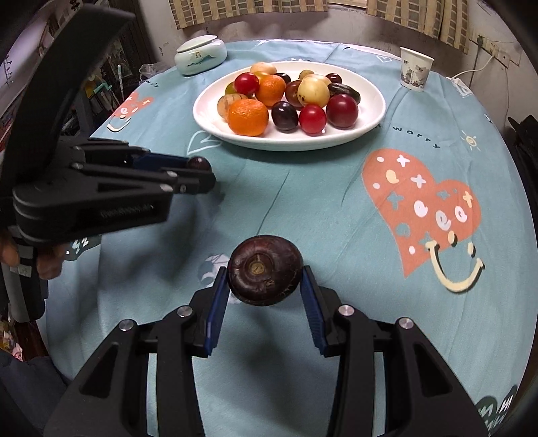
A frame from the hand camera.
A shout from the camera bounces off each object. Which of the dark fruit at 266,264 or the dark cherry at 197,163 sends its echo back slower?

The dark cherry

Taking the top-left corner as the origin, which would have the minimum y pixel coordinate, the dark fruit at 266,264 or the dark cherry at 197,163?

The dark cherry

Would the dark cherry at 197,163 need a longer hook than the dark fruit at 266,264 to pull it in to the camera?

Yes

